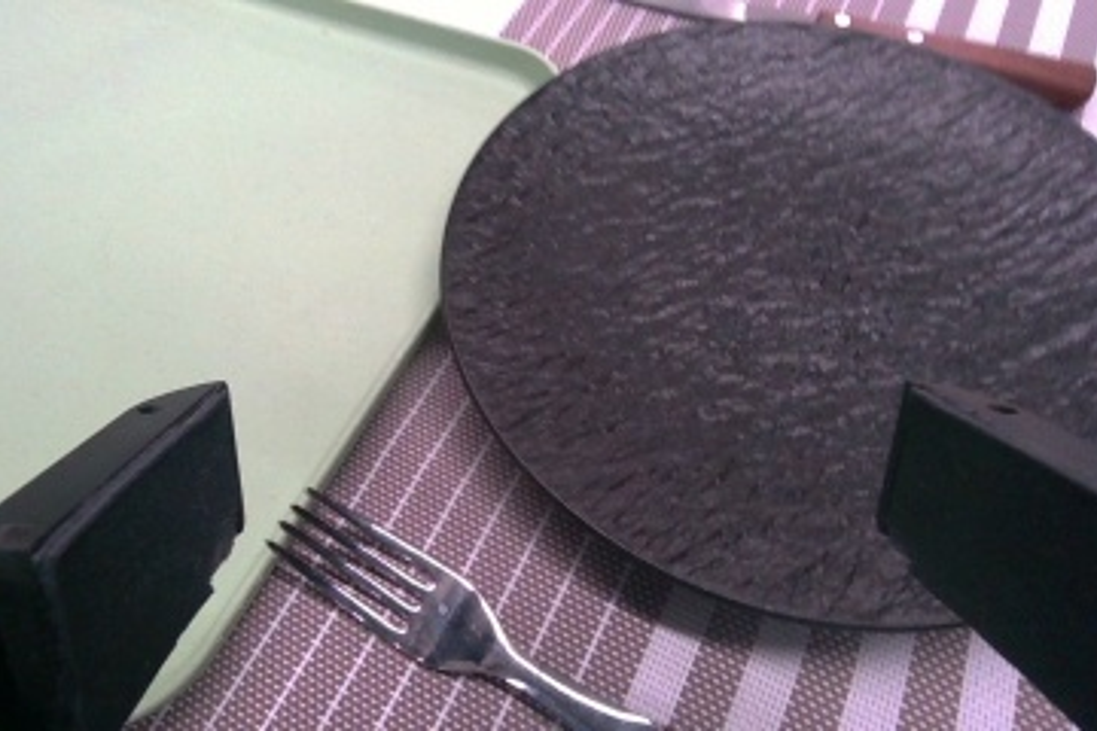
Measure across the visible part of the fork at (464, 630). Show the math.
Actual size ≈ 1.9 cm
Opposite edges: (439, 669), (483, 603)
Size in pixels = √((483 - 439)² + (669 - 603)²) = 79 px
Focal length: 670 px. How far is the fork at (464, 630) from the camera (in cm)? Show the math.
Depth = focal length · actual size / size in pixels = 670 · 1.9 / 79 = 16.1 cm
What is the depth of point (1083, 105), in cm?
23.6
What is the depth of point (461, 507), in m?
0.187
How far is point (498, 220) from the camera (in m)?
0.210
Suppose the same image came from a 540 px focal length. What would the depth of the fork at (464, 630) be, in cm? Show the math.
Depth = focal length · actual size / size in pixels = 540 · 1.9 / 79 = 13.0 cm
